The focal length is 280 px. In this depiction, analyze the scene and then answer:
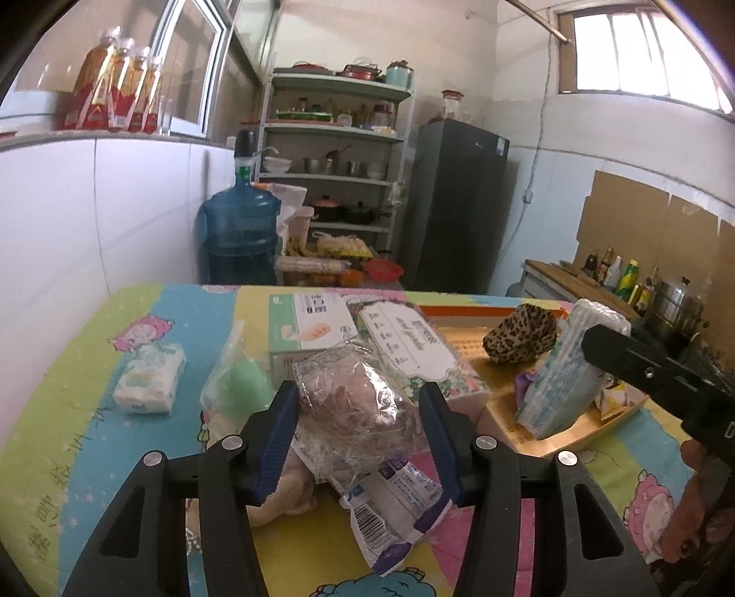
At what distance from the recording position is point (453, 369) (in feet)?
0.635

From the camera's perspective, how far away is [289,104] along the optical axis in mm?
1643

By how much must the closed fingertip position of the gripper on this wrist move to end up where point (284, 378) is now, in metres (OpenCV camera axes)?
(-0.053, 0.009, 0.054)

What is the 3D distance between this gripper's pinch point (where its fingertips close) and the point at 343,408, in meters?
0.026

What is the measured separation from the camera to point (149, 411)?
0.170 metres

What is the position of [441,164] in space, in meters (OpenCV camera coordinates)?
(0.522, -0.992, 1.634)

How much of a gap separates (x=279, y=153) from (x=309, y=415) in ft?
7.288

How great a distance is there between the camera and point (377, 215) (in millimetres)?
1990

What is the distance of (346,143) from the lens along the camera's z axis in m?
1.889

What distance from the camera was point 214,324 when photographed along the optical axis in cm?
30.0

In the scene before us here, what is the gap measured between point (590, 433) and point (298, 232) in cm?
138.6

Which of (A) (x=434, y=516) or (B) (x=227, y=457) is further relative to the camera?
(A) (x=434, y=516)

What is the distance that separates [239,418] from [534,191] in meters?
2.191

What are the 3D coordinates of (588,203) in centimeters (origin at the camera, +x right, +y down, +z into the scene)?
(134.0, -66.0, 118.3)

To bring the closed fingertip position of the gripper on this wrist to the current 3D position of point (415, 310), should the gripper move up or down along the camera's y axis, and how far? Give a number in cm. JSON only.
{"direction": "up", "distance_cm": 3.8}

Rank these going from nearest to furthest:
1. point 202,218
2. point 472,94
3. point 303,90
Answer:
1. point 202,218
2. point 303,90
3. point 472,94

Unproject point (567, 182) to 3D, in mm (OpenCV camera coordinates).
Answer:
(1323, -852, 1327)

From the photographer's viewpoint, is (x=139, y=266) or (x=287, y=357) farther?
(x=139, y=266)

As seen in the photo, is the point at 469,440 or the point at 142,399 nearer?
the point at 469,440

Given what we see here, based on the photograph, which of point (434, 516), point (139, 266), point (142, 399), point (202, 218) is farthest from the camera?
point (202, 218)

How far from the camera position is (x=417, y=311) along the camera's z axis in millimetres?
271

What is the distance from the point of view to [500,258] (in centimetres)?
208.4

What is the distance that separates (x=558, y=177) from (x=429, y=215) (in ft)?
3.208

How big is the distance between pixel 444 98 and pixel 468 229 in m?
1.095

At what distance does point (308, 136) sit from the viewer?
180.7cm

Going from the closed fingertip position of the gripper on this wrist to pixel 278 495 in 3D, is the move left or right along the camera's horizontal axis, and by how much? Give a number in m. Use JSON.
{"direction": "left", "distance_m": 0.044}

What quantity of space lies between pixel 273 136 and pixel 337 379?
2.222 meters
